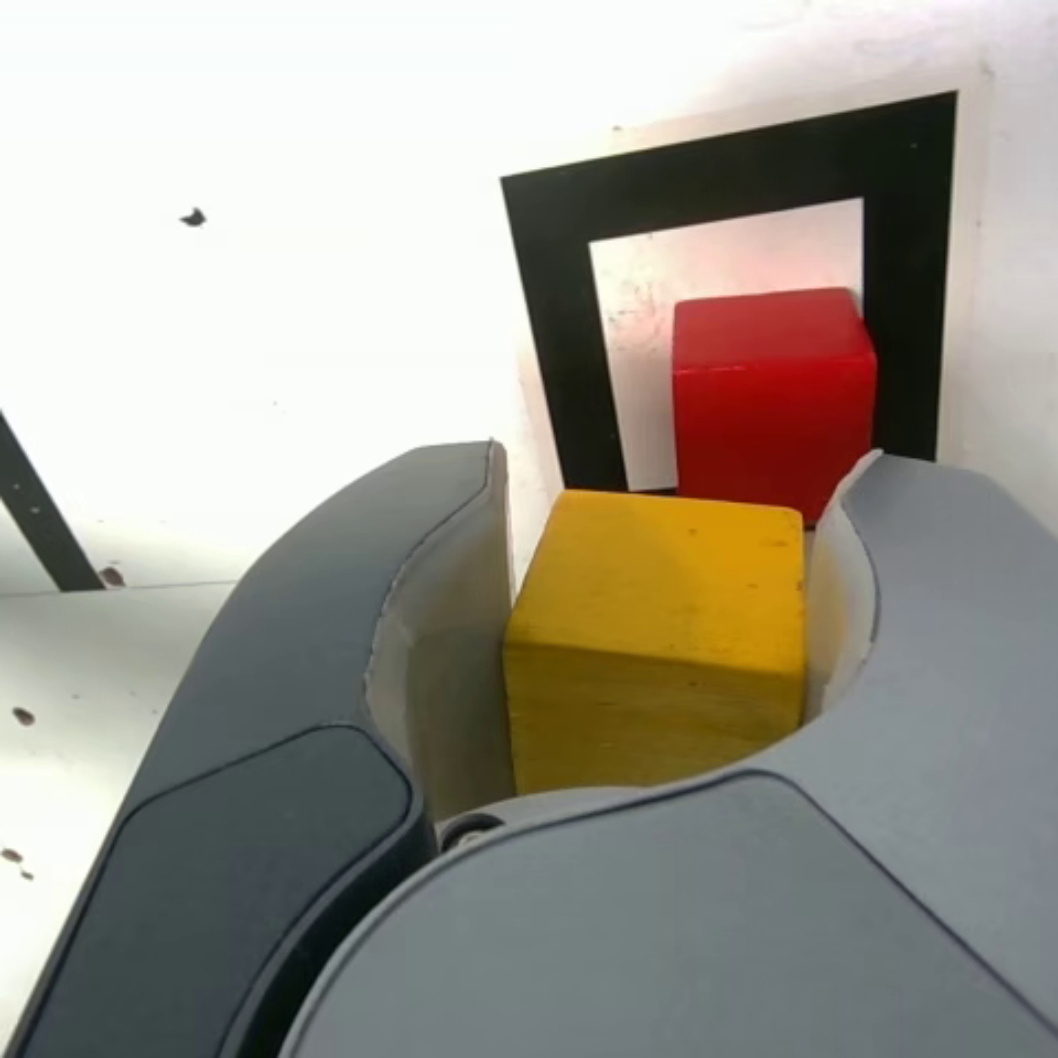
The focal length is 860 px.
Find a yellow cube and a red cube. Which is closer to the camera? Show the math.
Yellow cube: at (655, 629), depth ≈ 11.0 cm
Red cube: at (772, 369), depth ≈ 17.4 cm
Depths: 11.0 < 17.4
Closer: yellow cube
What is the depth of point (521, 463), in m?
0.244
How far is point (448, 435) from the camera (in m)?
0.243
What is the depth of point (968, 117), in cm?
17.8
